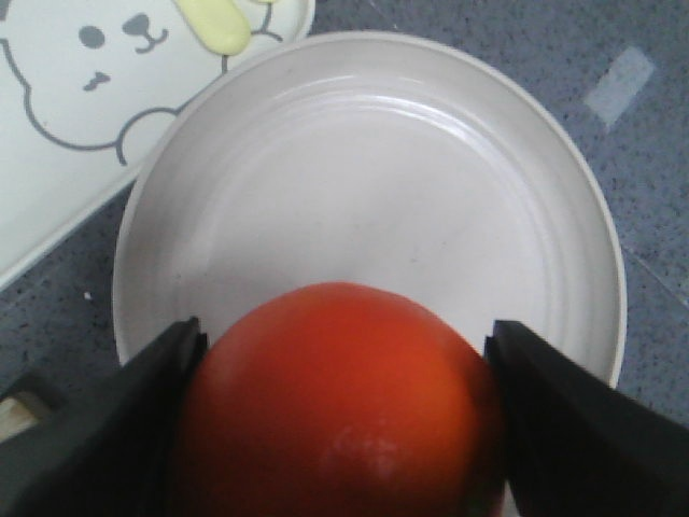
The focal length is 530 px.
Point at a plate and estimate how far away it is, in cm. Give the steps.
Pixel: (374, 158)
Edge pixels: (134, 192), (608, 213)
Span in pixels = √((608 − 134)² + (213 − 192)²) = 474 px
True span ≈ 18.6 cm
Depth = focal length × true span / span in pixels = 530 × 18.6 / 474 = 20.8 cm
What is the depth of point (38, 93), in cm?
20.9
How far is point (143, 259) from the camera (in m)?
0.19
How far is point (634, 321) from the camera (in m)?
0.24
